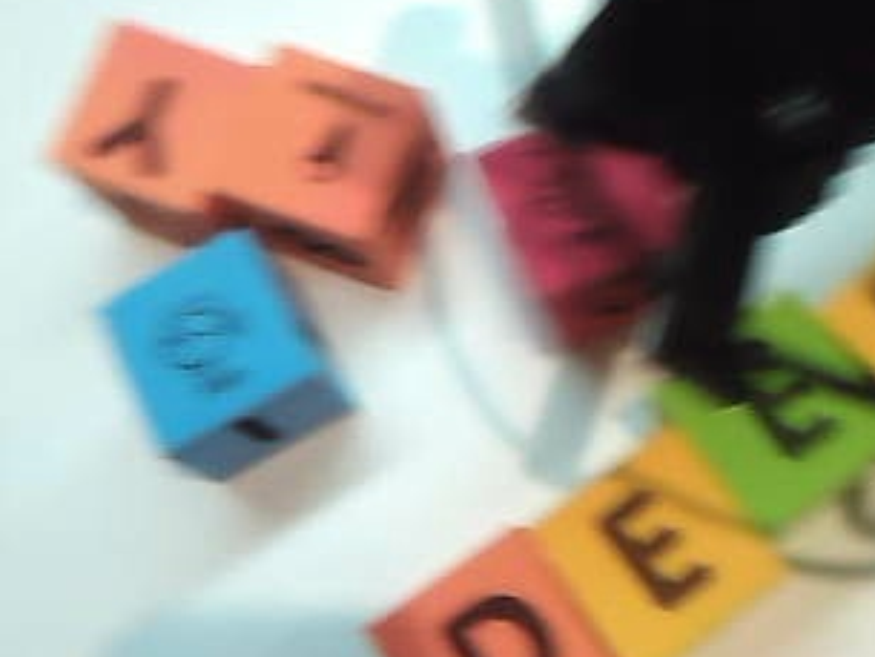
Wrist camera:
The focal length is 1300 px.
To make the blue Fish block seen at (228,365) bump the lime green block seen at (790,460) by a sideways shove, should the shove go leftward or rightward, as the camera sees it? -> Rightward.
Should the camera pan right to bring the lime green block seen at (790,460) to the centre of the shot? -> Yes.
